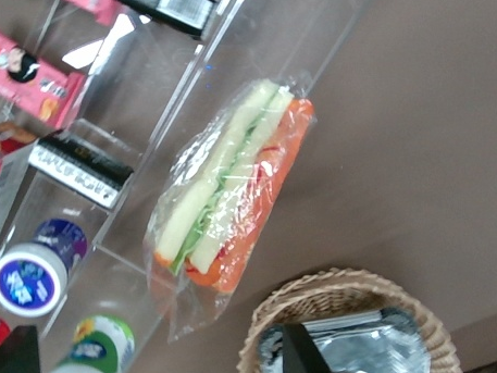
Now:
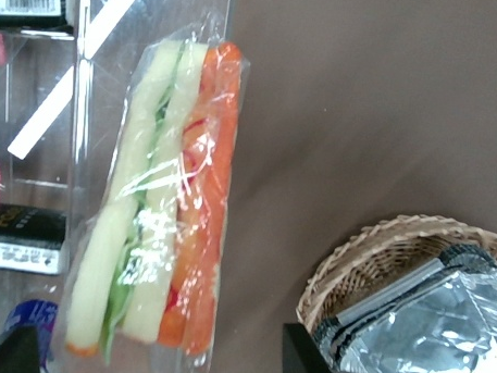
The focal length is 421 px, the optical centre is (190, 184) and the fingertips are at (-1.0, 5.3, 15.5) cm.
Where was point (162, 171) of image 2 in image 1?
[240, 171]
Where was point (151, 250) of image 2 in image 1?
[217, 218]
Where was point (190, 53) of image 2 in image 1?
[281, 97]
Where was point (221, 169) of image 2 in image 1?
[275, 185]
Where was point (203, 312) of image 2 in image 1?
[235, 270]
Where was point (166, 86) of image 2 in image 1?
[258, 114]
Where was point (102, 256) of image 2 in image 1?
[189, 209]
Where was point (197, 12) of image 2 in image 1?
[296, 70]
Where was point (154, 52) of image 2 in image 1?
[258, 86]
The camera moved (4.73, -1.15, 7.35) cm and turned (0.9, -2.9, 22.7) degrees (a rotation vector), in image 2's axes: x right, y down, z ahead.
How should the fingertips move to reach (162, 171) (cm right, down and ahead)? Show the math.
Same point in image 1: (240, 171)
Lens distortion: small
With the camera's turn undone = (240, 171) rotated by (-0.9, 2.9, -22.7) degrees = (253, 155)
Parallax in x = 253 - 162 = 91 px
Pixels from centre = 253 - 190 = 63 px
Depth = (focal length · move right - pixels from centre · move ahead) / parallax = (421 · 4.73 - 63 · 7.35) / 91 = (1991.33 - 463.05) / 91 = 1528.28 / 91 = 16.8 cm
Right of the camera = (x - centre x) · depth / focal length = (162 - 190) · 16.8 / 421 = -1.1 cm
Down from the camera = (y - centre y) · depth / focal length = (171 - 184) · 16.8 / 421 = -0.5 cm
From the fingertips = (right, down, depth) - fingertips = (-1.1, -0.5, 16.8) - (-1.0, 5.3, 15.5) = (-0.1, -5.8, 1.3) cm
Would the fingertips close on that exact spot? no
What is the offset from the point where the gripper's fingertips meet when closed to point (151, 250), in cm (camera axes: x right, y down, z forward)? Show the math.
Same point in image 1: (217, 218)
Lens distortion: small
With the camera's turn undone = (217, 218) rotated by (-0.9, 2.9, -22.7) degrees = (250, 207)
Parallax in x = 250 - 151 = 99 px
Pixels from centre = 250 - 190 = 60 px
Depth = (focal length · move right - pixels from centre · move ahead) / parallax = (421 · 4.73 - 60 · 7.35) / 99 = (1991.33 - 441) / 99 = 1550.33 / 99 = 15.7 cm
Right of the camera = (x - centre x) · depth / focal length = (151 - 190) · 15.7 / 421 = -1.5 cm
Down from the camera = (y - centre y) · depth / focal length = (250 - 184) · 15.7 / 421 = 2.5 cm
From the fingertips = (right, down, depth) - fingertips = (-1.5, 2.5, 15.7) - (-1.0, 5.3, 15.5) = (-0.5, -2.8, 0.2) cm
Would the fingertips close on that exact spot? no
